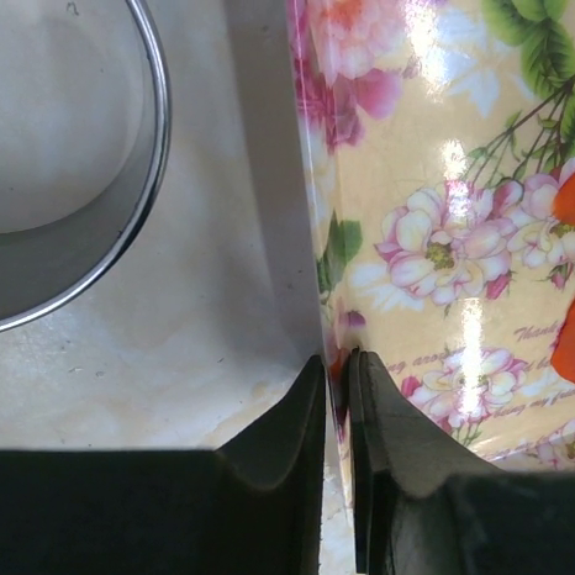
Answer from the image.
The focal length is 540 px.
1. How far to the side of the end effector does the floral tray at 468,95 lie? Tell me briefly.
About 1.1 inches right.
2. Is the gripper going to be short of the floral tray at 468,95 even after moving 0.5 inches in the direction it points? Write 1 for yes and 0 for no.
1
